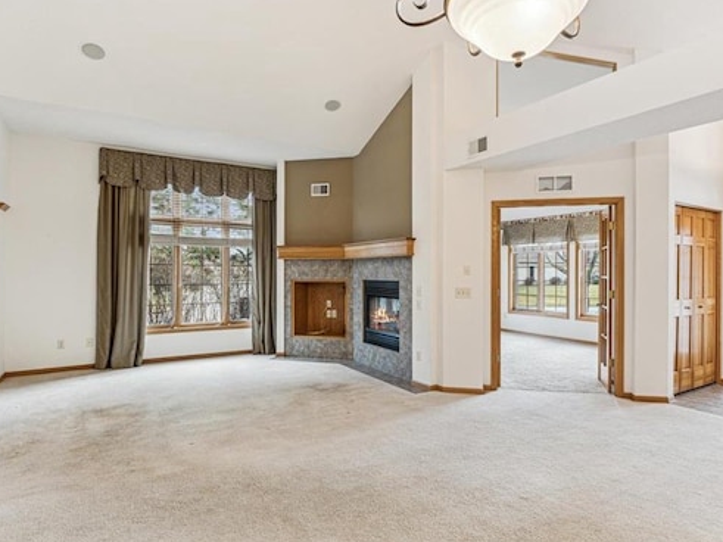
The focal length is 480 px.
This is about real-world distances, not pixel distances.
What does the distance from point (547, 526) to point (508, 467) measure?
72 centimetres

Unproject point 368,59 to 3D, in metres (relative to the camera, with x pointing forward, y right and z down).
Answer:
(5.14, 0.08, -2.27)

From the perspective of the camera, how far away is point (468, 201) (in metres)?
5.06

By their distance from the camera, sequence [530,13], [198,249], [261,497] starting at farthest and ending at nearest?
1. [198,249]
2. [261,497]
3. [530,13]

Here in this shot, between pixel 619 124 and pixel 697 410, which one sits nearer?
pixel 619 124

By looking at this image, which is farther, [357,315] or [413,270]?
[357,315]

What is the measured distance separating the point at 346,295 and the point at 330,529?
4.72 metres

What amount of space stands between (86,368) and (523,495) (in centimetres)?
581

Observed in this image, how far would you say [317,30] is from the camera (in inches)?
182

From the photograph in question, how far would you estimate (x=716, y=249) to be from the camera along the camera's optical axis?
5.49 m

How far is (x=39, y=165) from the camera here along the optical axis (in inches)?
244

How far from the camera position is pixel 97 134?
6067 mm

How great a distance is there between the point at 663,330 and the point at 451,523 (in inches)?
133

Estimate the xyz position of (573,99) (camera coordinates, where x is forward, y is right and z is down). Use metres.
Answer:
(3.63, 1.64, -1.33)

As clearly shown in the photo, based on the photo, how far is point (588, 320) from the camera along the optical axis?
28.8 feet

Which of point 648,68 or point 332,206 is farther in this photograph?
point 332,206

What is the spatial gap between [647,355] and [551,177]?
2.04 metres

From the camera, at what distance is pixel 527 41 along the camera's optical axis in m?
2.03

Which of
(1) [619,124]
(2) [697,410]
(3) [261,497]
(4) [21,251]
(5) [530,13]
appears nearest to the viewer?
(5) [530,13]

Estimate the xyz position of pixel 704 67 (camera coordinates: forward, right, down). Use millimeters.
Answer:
(2798, 2072, -1232)

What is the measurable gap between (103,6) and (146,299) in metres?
3.77

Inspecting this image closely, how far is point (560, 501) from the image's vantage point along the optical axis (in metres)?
2.71

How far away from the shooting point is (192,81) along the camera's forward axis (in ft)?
16.7
